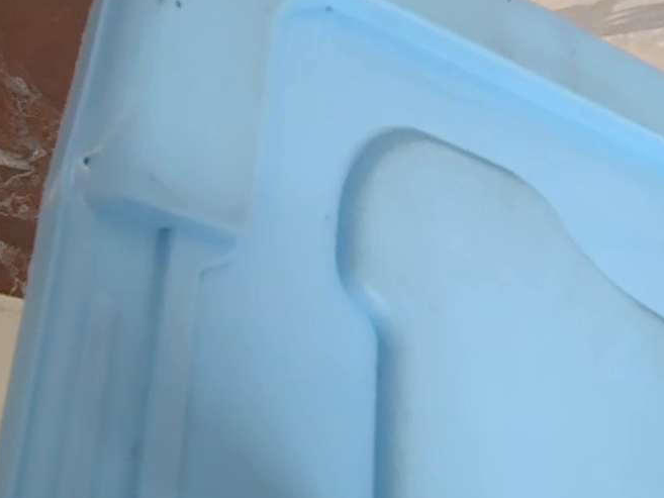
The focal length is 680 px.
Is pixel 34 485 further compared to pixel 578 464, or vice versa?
pixel 578 464

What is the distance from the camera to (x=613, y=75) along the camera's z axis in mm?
173

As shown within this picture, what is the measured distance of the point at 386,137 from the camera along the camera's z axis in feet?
0.436

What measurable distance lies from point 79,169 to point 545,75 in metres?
0.104

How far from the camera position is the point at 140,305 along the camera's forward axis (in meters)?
0.091

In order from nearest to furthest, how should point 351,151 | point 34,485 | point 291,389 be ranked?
point 34,485 < point 291,389 < point 351,151

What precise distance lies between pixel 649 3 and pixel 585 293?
36.9 cm

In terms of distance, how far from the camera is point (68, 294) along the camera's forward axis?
8.6cm

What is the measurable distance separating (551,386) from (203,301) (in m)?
0.073

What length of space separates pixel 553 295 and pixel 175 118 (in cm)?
8.4

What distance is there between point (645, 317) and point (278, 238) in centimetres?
8.9

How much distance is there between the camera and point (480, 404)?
12.8 cm

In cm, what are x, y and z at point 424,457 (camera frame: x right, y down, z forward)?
(1.4, 3.2, 11.7)

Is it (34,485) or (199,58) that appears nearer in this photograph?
(34,485)

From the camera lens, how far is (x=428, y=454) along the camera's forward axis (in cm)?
11.8

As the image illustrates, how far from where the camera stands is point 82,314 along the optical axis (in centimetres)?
8.6

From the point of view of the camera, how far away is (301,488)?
10.0cm

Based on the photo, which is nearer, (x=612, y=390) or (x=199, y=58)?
(x=199, y=58)

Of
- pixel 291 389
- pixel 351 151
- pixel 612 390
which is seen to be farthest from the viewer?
pixel 612 390

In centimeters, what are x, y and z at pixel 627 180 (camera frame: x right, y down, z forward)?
(6.2, -1.4, 17.5)

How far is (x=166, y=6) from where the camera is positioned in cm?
10.5

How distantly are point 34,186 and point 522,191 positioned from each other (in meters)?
0.195

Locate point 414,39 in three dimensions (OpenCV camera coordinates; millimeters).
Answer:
(14, -38, 143)
